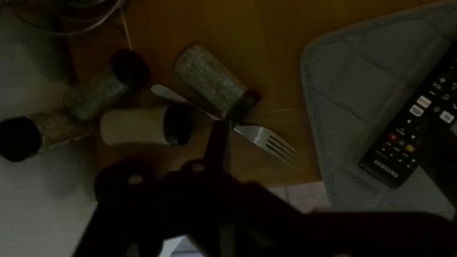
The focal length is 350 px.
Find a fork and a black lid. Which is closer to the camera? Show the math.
Fork: at (257, 134), depth: about 36.8 cm
Black lid: at (16, 136), depth: about 33.4 cm
Comparison: 33.4 < 36.8
Closer to the camera: black lid
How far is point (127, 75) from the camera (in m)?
0.359
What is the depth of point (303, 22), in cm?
34.6
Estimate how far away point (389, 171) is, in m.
0.320
